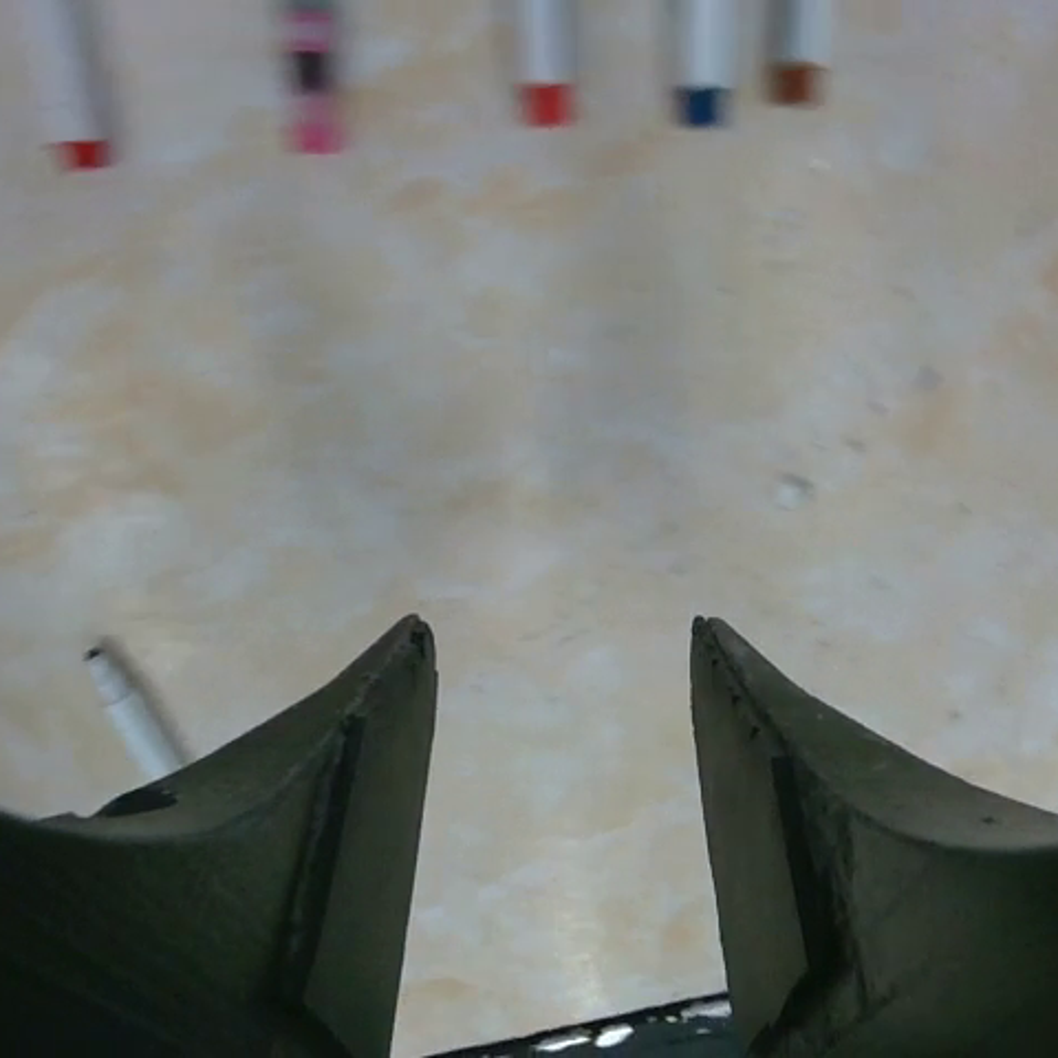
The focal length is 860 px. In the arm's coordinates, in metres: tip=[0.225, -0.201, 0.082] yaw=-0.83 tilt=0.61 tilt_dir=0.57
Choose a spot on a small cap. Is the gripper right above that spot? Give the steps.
Small cap: at (545, 104)
Going straight down, the gripper lands at: (536, 532)
Gap right in the picture ≈ 0.003 m
Gap up in the picture ≈ 0.096 m
Picture right, in the arm's axes = (cos(yaw), sin(yaw)) = (cos(-0.83), sin(-0.83)) = (0.675, -0.738)
Picture up, in the arm's axes = (-sin(yaw), cos(yaw)) = (0.738, 0.675)
Move = gap right × picture right + gap up × picture up = 0.003 × (0.675, -0.738) + 0.096 × (0.738, 0.675) = (0.073, 0.063) m
Target = tip + move = (0.225, -0.201) + (0.073, 0.063) = (0.298, -0.138) m
Length of the move = √(0.073² + 0.063²) = 0.096 m
Lined up (within 0.02 m)? 0.096 ≥ 0.02, so no
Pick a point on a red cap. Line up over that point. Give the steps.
Red cap: at (87, 153)
Going straight down, the gripper lands at: (536, 532)
Gap right in the picture ≈ -0.092 m
Gap up in the picture ≈ 0.089 m
Picture right, in the arm's axes = (cos(yaw), sin(yaw)) = (cos(-0.83), sin(-0.83)) = (0.675, -0.738)
Picture up, in the arm's axes = (-sin(yaw), cos(yaw)) = (0.738, 0.675)
Move = gap right × picture right + gap up × picture up = -0.092 × (0.675, -0.738) + 0.089 × (0.738, 0.675) = (0.004, 0.128) m
Target = tip + move = (0.225, -0.201) + (0.004, 0.128) = (0.229, -0.073) m
Length of the move = √(0.004² + 0.128²) = 0.128 m
Lined up before moving (within 0.02 m)? 0.128 ≥ 0.02, so no
